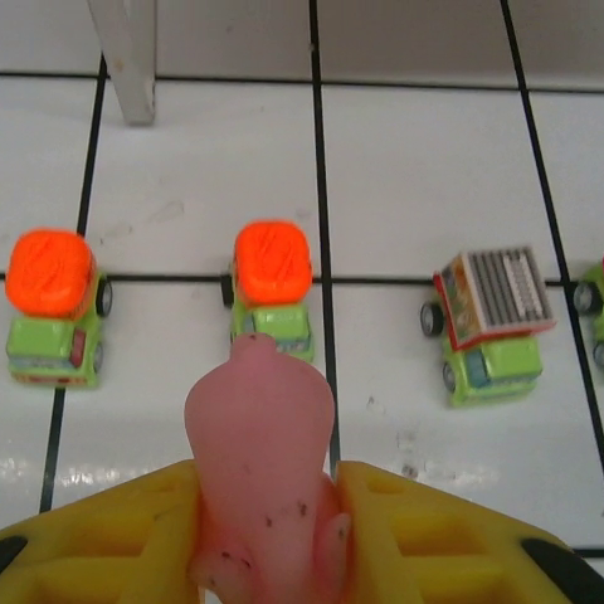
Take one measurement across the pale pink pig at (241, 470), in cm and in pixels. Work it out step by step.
Real span ≈ 2.1 cm
Endpoints: (198, 473), (323, 467)
Span in the image = √((323 − 198)² + (473 − 467)²) = 125 px
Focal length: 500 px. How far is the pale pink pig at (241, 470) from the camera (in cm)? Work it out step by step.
Depth = focal length × real span / span in the image = 500 × 2.1 / 125 = 8.4 cm
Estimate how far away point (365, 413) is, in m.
0.183
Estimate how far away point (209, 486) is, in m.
0.081
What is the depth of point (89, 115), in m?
0.221
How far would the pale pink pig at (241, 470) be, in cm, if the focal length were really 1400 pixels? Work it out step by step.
Depth = focal length × real span / span in the image = 1400 × 2.1 / 125 = 23.5 cm
